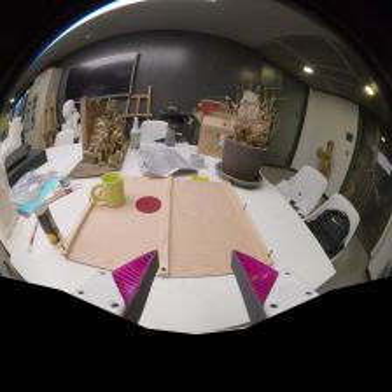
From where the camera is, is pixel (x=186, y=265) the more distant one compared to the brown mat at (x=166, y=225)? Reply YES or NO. NO
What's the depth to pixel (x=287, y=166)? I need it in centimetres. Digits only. 383.0
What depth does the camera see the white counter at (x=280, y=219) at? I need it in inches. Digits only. 21.8
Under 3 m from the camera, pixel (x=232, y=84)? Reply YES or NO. YES
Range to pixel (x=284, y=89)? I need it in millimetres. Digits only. 2524
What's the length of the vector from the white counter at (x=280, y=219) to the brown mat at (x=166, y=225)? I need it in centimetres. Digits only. 44.7
